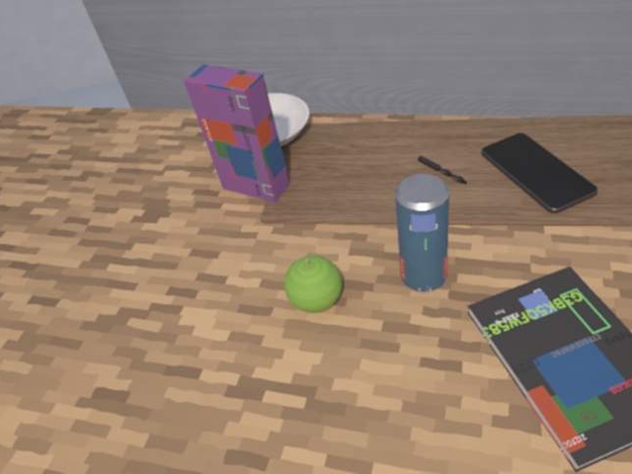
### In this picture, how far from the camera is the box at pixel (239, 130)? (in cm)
68.1 cm.

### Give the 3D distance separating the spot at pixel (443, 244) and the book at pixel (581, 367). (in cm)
roughly 17.3 cm

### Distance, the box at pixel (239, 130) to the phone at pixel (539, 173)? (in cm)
I get 39.0 cm.

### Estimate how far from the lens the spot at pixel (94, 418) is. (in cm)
56.3 cm or so.

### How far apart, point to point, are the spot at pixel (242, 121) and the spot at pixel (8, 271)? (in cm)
Around 37.6 cm, point to point.

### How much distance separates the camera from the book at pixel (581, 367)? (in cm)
The depth is 50.1 cm.

